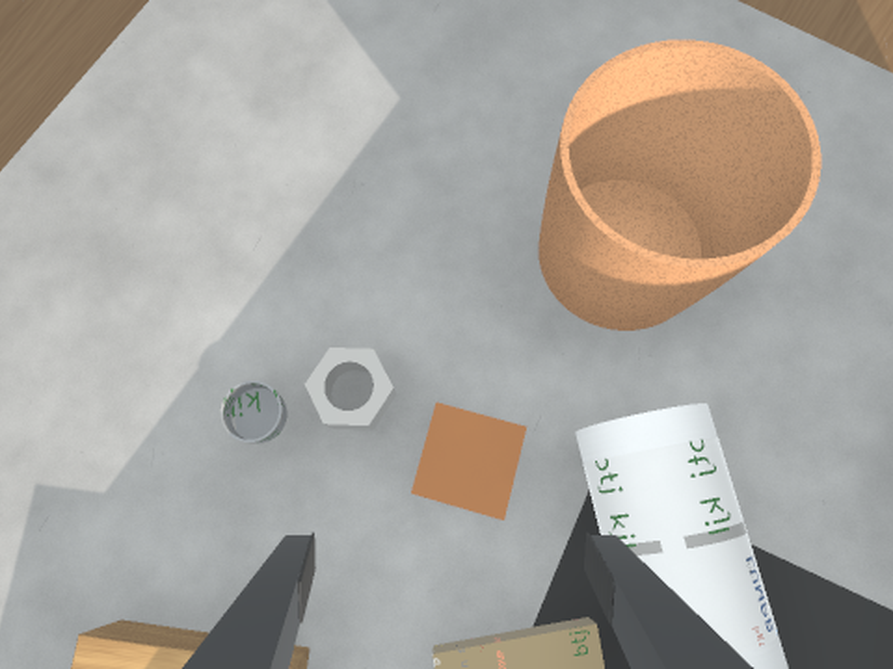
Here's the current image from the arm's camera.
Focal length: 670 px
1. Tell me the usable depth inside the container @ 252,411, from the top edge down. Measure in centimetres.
1.1 cm.
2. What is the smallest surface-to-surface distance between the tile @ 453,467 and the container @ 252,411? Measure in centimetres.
7.2 cm.
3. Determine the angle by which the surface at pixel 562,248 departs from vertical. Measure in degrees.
2 deg.
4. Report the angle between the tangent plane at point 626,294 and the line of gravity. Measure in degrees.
2 deg.
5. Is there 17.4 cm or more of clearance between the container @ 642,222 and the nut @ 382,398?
No.
